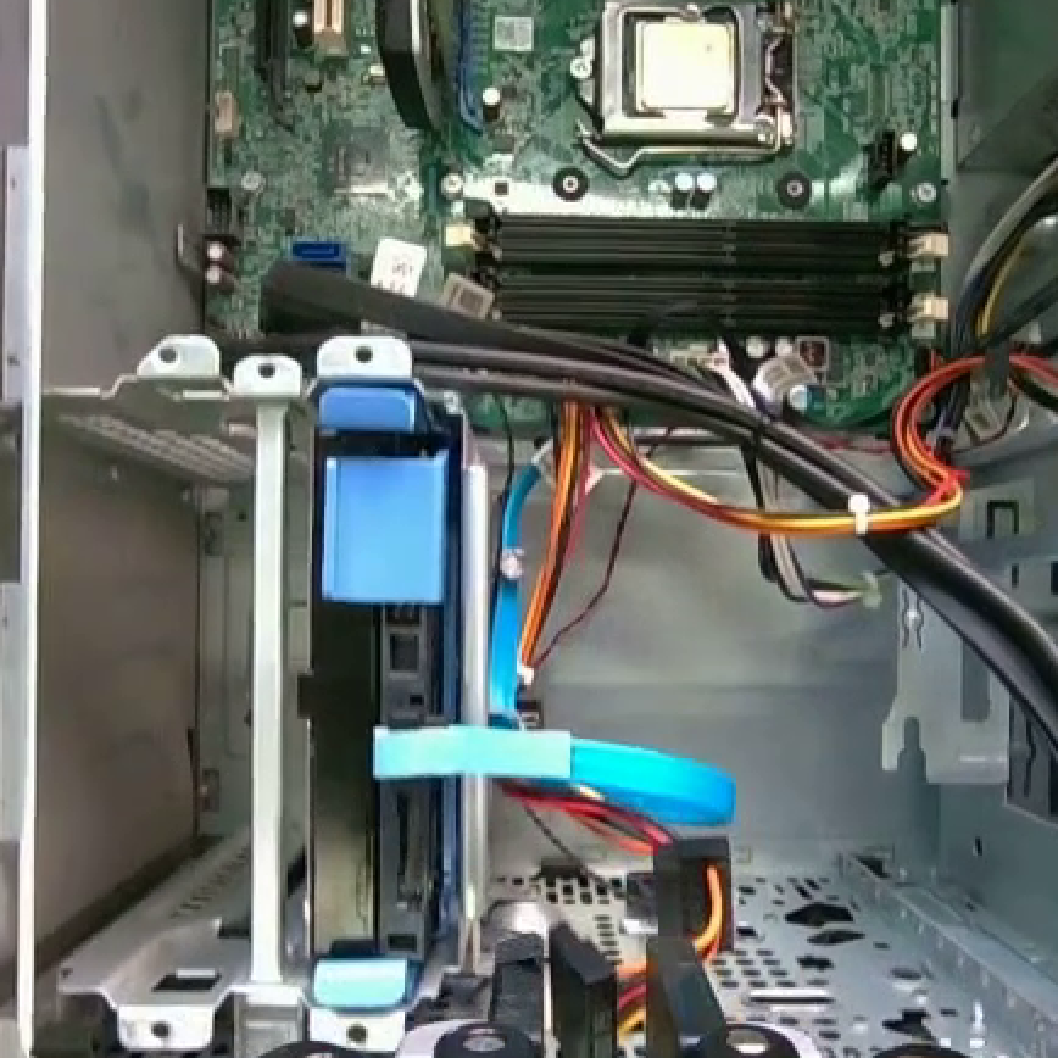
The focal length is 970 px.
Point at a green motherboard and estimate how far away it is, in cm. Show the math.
Pixel: (315, 162)
Opposite edges: (210, 165), (939, 165)
Apparent size = 939 - 210 = 729 px
Real size ~ 24.5 cm
Depth = focal length * real size / apparent size = 970 * 24.5 / 729 = 32.6 cm
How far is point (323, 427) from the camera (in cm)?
18.0
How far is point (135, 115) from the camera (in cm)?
26.6
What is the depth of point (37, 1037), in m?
0.165
